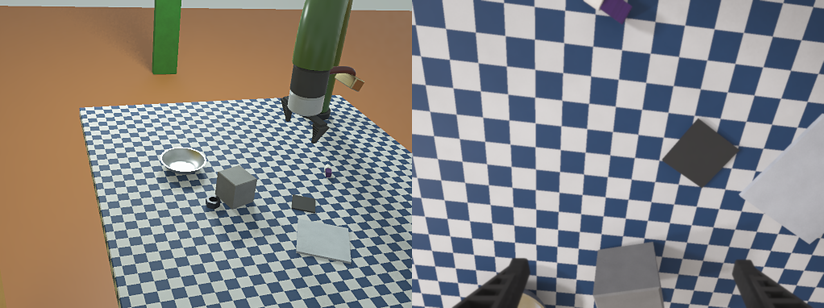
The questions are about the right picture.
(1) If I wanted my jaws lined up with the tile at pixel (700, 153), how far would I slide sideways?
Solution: right by 6.3 cm
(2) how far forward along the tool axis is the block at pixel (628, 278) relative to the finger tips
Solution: roughly 8.5 cm
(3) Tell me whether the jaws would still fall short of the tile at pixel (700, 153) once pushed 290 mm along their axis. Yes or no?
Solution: no
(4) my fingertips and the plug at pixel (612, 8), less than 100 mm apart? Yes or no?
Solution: no
